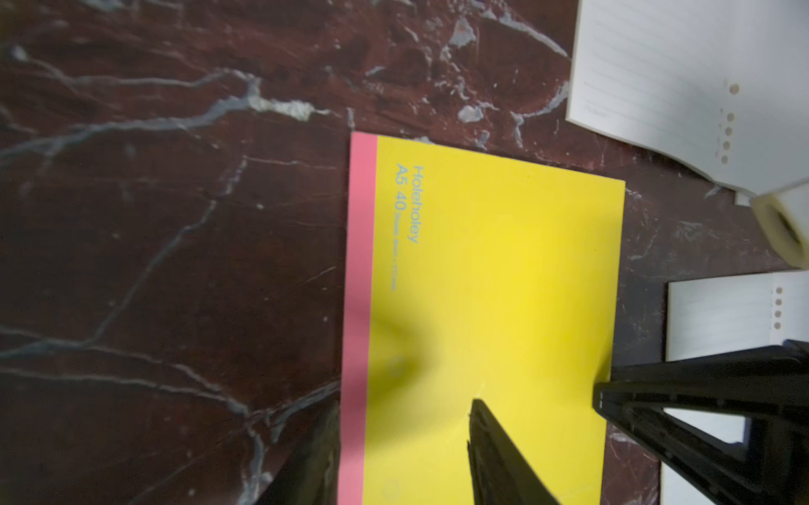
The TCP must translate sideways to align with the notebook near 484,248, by 37 mm right.
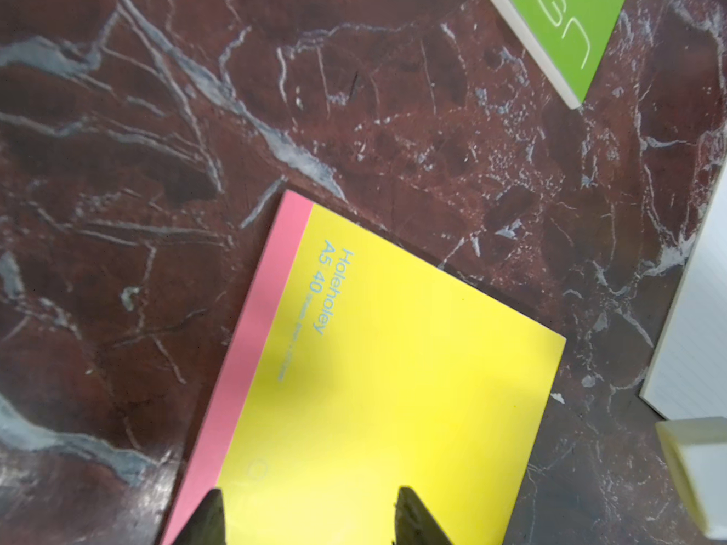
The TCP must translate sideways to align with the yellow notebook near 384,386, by 30 mm right.
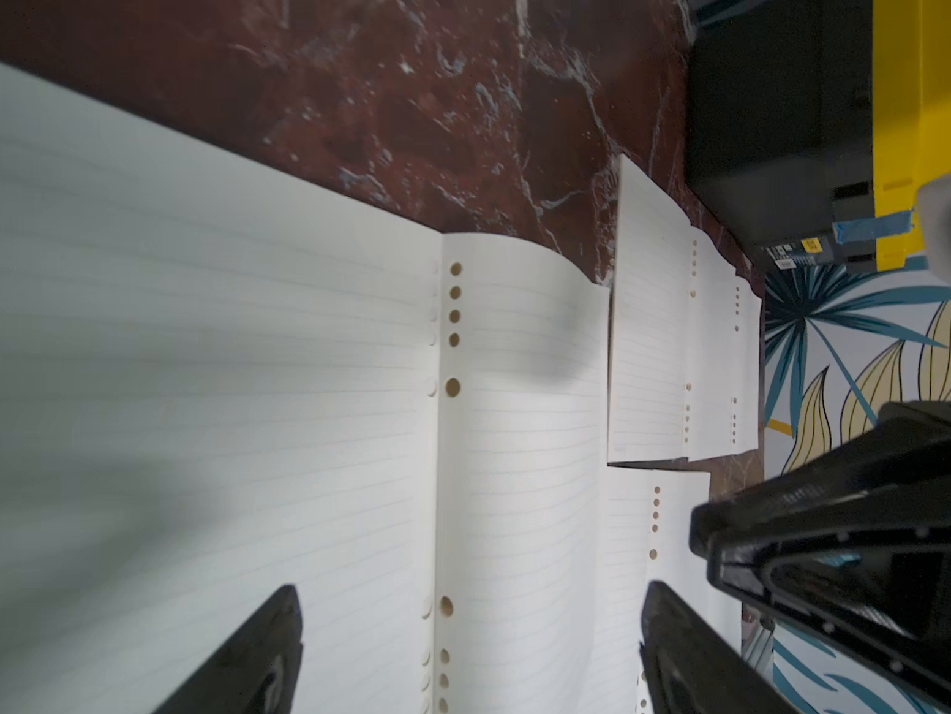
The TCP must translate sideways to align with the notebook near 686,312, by 207 mm right.
